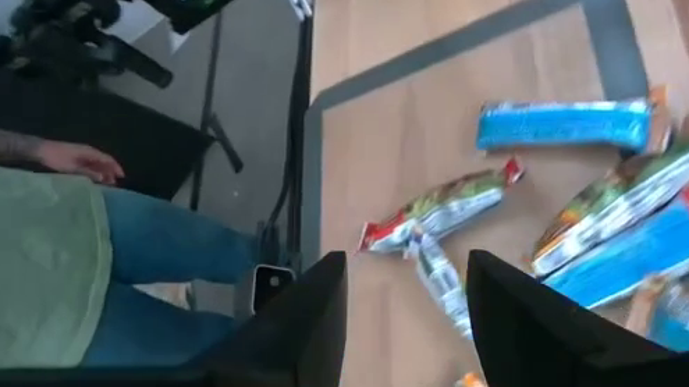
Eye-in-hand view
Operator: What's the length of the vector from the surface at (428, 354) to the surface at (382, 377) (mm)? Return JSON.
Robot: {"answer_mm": 43}
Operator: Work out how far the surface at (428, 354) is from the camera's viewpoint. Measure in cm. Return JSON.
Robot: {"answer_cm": 31.8}
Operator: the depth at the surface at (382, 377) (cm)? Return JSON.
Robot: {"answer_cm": 33.6}
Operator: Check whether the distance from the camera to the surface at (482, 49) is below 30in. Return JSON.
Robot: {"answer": true}
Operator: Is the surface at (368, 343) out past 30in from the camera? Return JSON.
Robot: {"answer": false}
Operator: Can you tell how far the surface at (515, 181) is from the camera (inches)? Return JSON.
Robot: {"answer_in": 12.1}
